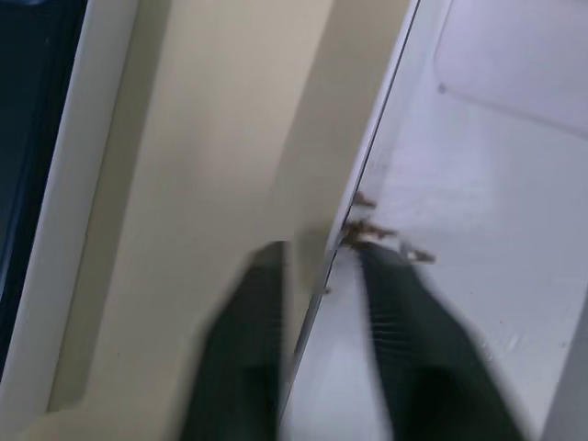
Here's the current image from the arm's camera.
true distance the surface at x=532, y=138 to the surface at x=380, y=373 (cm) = 8.5
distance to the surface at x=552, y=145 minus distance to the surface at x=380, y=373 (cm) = 3.0
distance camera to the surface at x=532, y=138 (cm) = 10.9
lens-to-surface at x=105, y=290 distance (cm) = 11.9
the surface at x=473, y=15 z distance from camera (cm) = 11.2
